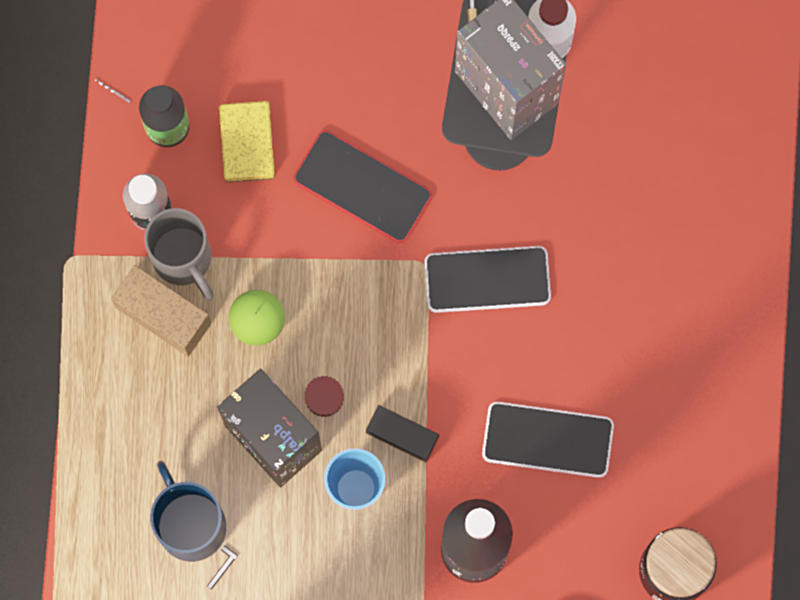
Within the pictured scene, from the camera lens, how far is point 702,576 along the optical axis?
147.31 inches

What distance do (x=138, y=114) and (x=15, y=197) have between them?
754 mm

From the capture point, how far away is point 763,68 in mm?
3943

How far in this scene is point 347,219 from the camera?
3915mm

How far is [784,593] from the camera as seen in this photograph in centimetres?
455.9

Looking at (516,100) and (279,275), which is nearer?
(516,100)

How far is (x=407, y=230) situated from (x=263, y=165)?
182mm

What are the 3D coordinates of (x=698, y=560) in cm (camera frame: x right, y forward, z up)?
(33.0, 374.5, -28.8)

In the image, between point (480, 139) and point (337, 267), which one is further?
point (337, 267)

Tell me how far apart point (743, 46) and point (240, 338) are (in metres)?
0.679

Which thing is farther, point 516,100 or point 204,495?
point 204,495

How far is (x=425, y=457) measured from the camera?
384.0 cm

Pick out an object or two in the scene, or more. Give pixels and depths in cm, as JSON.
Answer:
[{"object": "box", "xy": [161, 310], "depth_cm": 382.6}, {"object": "phone", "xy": [487, 279], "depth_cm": 389.3}]

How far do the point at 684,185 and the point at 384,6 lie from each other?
407mm

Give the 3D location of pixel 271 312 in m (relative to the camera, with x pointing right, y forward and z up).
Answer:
(-0.146, 3.840, -0.014)

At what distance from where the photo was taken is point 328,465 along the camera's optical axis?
3767 millimetres

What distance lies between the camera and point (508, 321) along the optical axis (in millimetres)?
3894

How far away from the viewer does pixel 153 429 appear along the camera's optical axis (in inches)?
152.51
